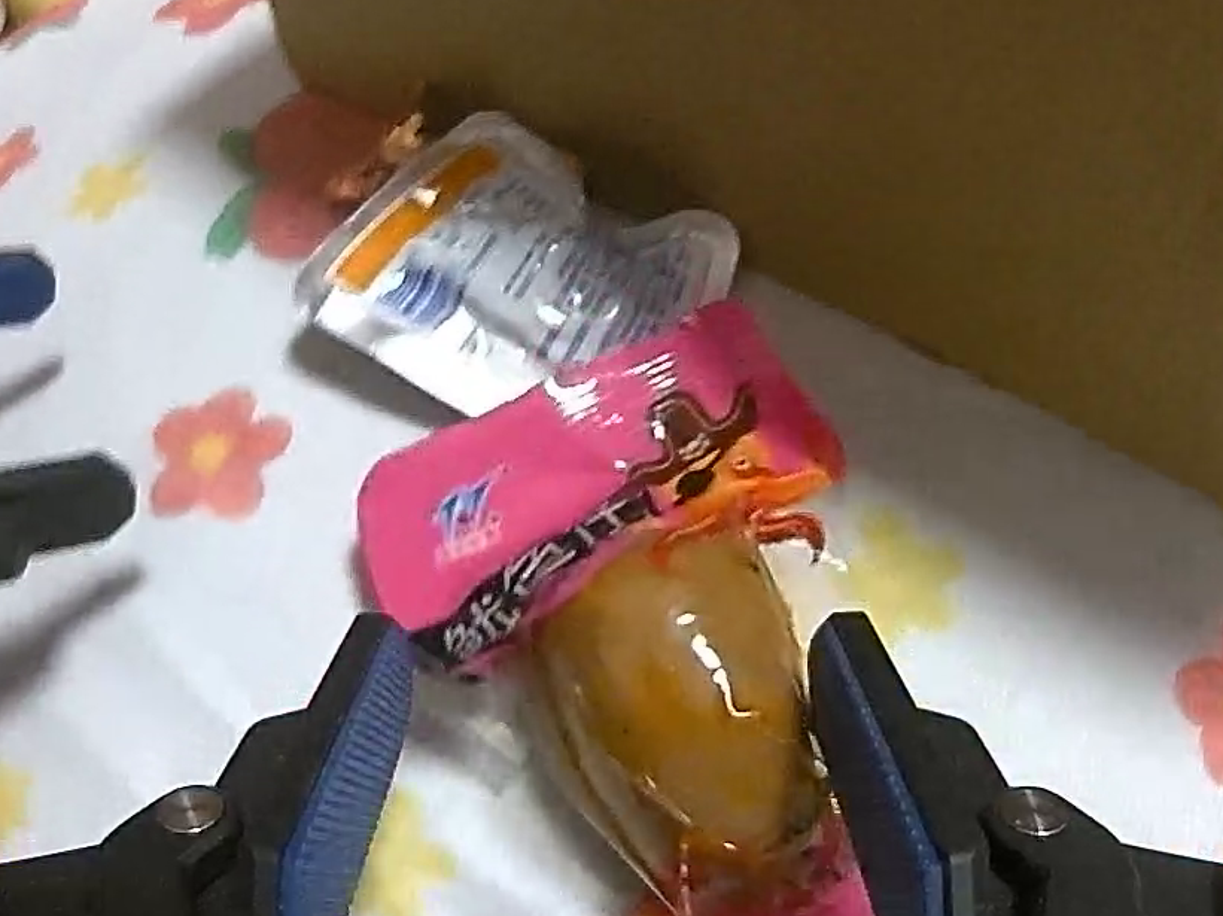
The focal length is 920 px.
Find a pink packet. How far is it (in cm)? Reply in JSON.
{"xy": [685, 429], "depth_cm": 15.5}
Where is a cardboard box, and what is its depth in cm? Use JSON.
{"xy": [1065, 20], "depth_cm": 11.1}
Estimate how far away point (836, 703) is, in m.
0.10
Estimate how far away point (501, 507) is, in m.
0.15
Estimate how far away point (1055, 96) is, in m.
0.12
